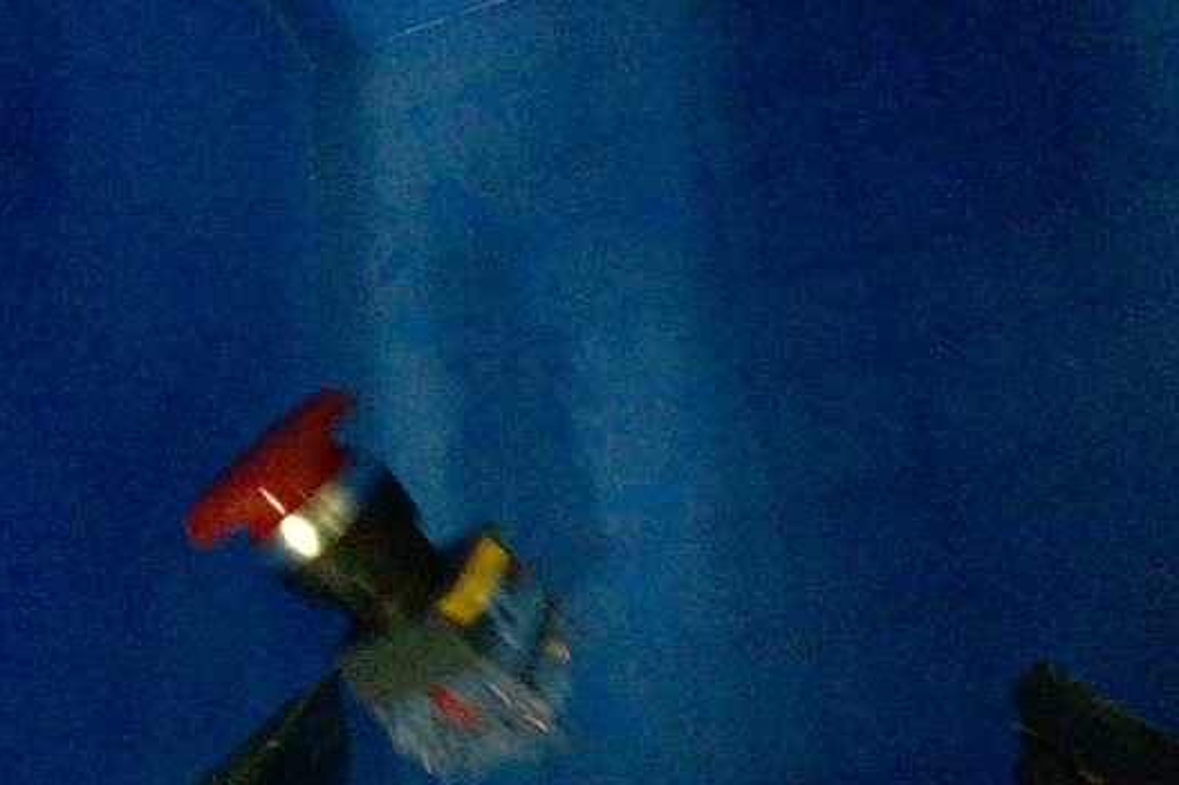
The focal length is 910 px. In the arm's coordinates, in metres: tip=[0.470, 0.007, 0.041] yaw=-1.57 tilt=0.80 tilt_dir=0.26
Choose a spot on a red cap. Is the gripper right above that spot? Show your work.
Red cap: pixel (294, 458)
Where the gripper would land: (769, 729)
Error right in the picture ≈ -0.074 m
Error up in the picture ≈ 0.049 m
Picture right, in the arm's axes = (cos(yaw), sin(yaw)) = (cos(-1.57), sin(-1.57)) = (0.001, -1.000)
Picture up, in the arm's axes = (-sin(yaw), cos(yaw)) = (1.000, 0.001)
Move = error right · picture right + error up · picture up = -0.074 · (0.001, -1.000) + 0.049 · (1.000, 0.001) = (0.049, 0.074) m
Target = tip + move = (0.470, 0.007) + (0.049, 0.074) = (0.519, 0.081) m
Distance to move = √(0.049² + 0.074²) = 0.089 m
Lined up (within 0.02 m)? 0.089 ≥ 0.02, so no
